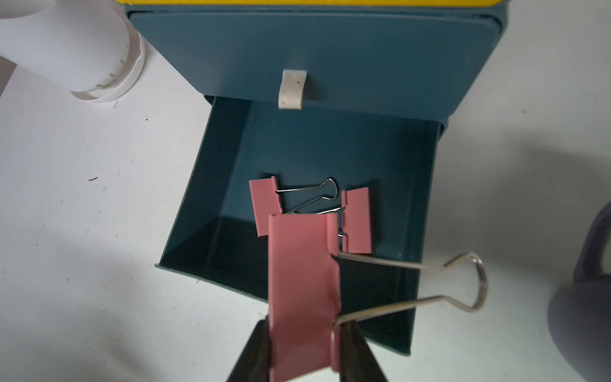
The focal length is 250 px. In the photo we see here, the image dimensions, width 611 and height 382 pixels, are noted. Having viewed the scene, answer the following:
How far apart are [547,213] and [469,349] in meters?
0.117

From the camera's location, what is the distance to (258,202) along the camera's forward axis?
241mm

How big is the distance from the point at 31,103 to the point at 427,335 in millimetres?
576

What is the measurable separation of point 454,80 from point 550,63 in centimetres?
19.2

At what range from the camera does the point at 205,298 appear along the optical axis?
24.5 cm

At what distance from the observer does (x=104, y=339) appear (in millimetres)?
256

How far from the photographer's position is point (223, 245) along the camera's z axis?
251 millimetres

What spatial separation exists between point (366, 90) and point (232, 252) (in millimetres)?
182

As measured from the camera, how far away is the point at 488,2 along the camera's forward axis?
0.291 feet

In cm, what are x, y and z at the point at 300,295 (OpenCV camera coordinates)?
(-0.2, 3.3, 8.7)

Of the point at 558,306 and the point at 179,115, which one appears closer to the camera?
the point at 558,306

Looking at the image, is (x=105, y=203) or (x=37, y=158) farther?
(x=37, y=158)

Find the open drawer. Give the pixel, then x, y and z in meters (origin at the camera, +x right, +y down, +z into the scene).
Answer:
(210, 182), at (-0.086, -0.007, 0.232)

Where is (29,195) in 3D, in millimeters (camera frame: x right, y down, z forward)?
(-357, 5, 326)

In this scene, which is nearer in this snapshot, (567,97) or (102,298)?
(567,97)

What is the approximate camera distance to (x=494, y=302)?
198 millimetres

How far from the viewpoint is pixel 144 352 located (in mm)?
245

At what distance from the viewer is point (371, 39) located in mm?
113

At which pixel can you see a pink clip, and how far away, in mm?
(299, 288), 87 mm
